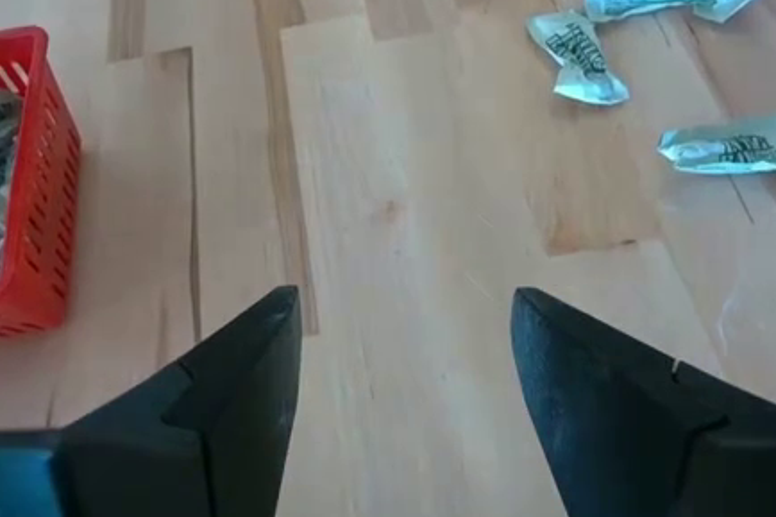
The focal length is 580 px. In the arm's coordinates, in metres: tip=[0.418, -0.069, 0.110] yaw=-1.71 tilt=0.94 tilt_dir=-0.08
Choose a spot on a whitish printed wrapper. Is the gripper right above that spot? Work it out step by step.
Whitish printed wrapper: at (562, 34)
Spot straight below the gripper: (412, 433)
Offset right in the picture ≈ 0.075 m
Offset up in the picture ≈ 0.163 m
Picture right, in the arm's axes = (cos(yaw), sin(yaw)) = (cos(-1.71), sin(-1.71)) = (-0.139, -0.990)
Picture up, in the arm's axes = (-sin(yaw), cos(yaw)) = (0.990, -0.139)
Move = offset right × picture right + offset up × picture up = 0.075 × (-0.139, -0.990) + 0.163 × (0.990, -0.139) = (0.151, -0.097) m
Goal = tip + move = (0.418, -0.069) + (0.151, -0.097) = (0.569, -0.166) m
Length of the move = √(0.151² + (-0.097)²) = 0.179 m
Lined up (within 0.02 m)? 0.179 ≥ 0.02, so no
